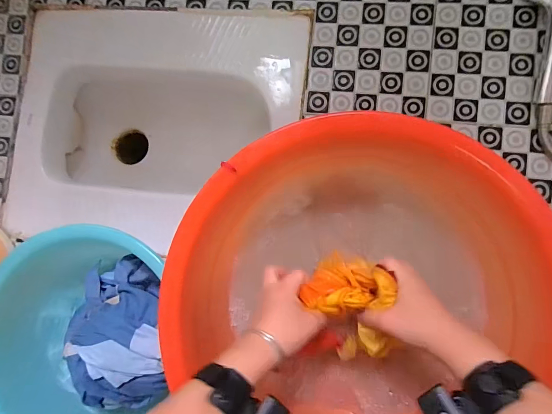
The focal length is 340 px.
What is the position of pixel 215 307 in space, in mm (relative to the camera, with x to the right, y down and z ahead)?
(-82, 135, 461)

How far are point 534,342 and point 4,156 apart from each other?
860 millimetres

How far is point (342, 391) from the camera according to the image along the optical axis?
48.7 centimetres

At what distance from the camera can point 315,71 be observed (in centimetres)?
53.9

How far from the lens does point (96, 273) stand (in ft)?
1.620

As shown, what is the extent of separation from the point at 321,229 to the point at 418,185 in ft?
0.491

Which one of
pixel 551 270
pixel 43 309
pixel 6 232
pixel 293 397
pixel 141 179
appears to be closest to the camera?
pixel 551 270

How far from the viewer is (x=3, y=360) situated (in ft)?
1.647

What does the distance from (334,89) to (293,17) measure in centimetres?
13.8

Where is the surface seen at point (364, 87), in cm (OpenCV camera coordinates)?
(13.8, -18.4, 52.7)

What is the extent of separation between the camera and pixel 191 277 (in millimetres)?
418

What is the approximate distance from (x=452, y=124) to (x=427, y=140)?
0.137 metres

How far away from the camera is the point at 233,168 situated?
398 millimetres

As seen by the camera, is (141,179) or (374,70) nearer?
(374,70)

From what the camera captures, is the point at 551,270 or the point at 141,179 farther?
the point at 141,179

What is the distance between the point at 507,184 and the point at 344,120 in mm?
195

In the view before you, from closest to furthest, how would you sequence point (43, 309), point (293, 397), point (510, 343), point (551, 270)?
1. point (551, 270)
2. point (510, 343)
3. point (293, 397)
4. point (43, 309)

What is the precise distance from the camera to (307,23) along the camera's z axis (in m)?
0.547

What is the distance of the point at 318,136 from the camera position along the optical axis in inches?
16.27

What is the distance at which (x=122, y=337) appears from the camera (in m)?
0.427

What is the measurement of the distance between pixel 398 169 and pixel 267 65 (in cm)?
26.3

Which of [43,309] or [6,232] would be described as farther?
[6,232]

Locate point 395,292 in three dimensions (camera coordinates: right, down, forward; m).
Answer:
(0.134, 0.096, 0.380)
